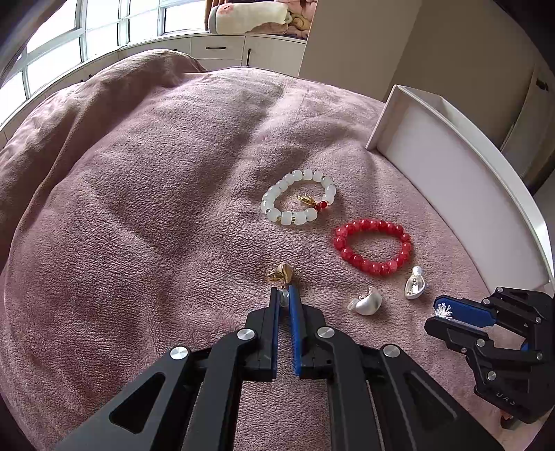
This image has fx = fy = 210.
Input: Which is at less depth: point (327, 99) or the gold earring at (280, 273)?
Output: the gold earring at (280, 273)
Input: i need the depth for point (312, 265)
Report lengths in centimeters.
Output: approximately 14.8 centimeters
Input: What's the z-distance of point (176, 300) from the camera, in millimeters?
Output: approximately 115 millimeters
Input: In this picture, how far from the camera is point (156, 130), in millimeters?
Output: approximately 166 millimeters
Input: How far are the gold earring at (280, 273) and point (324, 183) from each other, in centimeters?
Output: approximately 9.9 centimeters
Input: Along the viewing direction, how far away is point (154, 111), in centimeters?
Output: approximately 18.4 centimeters
